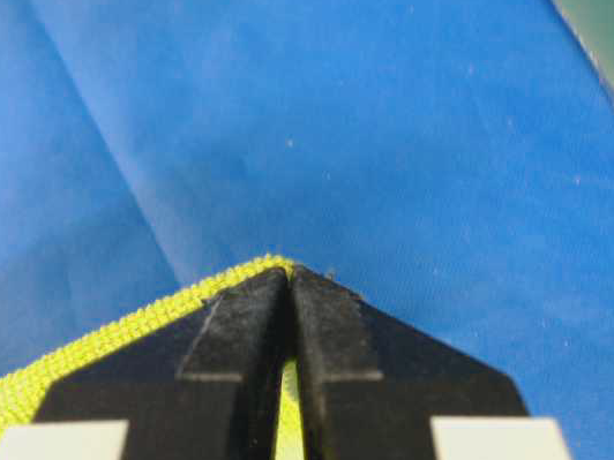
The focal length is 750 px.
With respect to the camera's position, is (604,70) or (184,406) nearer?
(184,406)

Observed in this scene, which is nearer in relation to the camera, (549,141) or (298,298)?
(298,298)

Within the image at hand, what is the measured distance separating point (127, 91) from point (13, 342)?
0.100m

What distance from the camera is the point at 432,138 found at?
10.92 inches

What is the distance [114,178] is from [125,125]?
0.83 inches

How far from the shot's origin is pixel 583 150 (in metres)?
0.277

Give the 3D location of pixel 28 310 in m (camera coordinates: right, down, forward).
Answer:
(-0.095, 0.027, 0.253)

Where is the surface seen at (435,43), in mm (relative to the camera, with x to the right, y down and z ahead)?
(49, -72, 290)

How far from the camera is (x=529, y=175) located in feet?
0.897

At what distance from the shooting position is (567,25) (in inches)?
11.63

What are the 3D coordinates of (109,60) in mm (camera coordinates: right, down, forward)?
(-75, -64, 285)

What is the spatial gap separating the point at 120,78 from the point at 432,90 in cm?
11.7

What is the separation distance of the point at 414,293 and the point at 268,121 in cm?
8.3

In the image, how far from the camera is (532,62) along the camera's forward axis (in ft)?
0.947

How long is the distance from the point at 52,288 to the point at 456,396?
0.202 m

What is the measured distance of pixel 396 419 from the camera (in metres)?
0.078

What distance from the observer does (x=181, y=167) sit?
0.271 m

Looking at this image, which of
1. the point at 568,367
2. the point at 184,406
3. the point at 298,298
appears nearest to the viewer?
the point at 184,406

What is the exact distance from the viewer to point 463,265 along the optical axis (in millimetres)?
262

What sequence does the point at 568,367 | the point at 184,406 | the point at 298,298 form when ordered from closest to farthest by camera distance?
the point at 184,406
the point at 298,298
the point at 568,367

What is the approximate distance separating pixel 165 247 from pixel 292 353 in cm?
12.2

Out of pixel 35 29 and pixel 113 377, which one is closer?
pixel 113 377

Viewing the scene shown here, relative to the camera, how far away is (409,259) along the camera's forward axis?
0.262 meters
